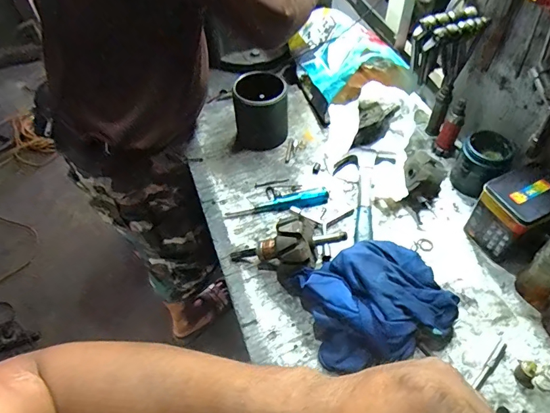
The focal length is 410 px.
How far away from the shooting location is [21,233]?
1776 millimetres

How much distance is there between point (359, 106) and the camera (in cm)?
88.9

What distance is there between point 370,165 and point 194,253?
0.551m

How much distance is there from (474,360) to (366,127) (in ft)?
1.552

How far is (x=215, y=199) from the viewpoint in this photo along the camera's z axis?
805 millimetres

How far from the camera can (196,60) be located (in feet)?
2.639

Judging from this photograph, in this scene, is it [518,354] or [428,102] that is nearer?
[518,354]

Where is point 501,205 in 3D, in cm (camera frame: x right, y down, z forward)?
(36.8, -0.2, 63.5)

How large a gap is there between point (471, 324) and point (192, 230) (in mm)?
686

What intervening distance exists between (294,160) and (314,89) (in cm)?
23.1

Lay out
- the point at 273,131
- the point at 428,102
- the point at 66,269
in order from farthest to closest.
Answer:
the point at 66,269
the point at 428,102
the point at 273,131

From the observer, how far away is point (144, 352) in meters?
0.326

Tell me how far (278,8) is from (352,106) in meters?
0.272

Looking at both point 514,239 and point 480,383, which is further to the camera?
point 514,239

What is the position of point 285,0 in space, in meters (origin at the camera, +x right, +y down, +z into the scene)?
(0.020, -0.363, 0.718)

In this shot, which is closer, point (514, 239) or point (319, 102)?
point (514, 239)

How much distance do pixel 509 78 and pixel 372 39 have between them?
1.089ft

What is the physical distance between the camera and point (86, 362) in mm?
323

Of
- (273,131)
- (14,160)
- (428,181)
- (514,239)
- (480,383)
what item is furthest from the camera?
(14,160)

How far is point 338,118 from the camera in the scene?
2.927ft

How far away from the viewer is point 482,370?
0.579 m

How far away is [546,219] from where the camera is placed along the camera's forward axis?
63.2cm

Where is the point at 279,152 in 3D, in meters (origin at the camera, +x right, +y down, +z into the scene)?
(0.011, -0.118, 0.898)
